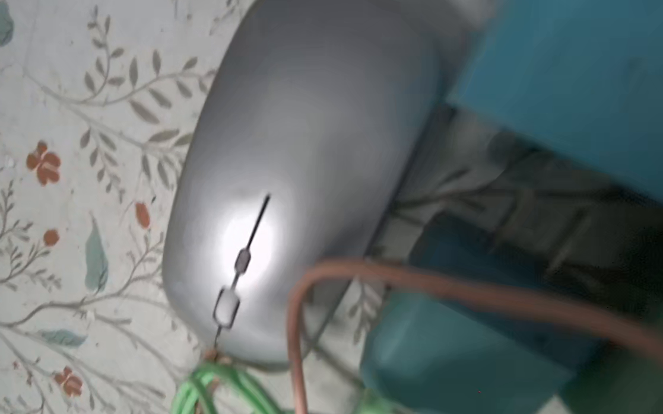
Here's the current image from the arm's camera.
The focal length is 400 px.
How far back from the lens is the point at x=127, y=384 (mm)?
159 millimetres
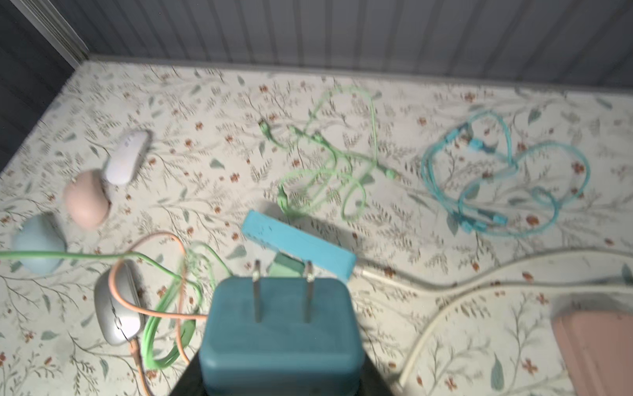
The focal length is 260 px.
How far back from the lens is the point at x=504, y=152 (mm)?
445 millimetres
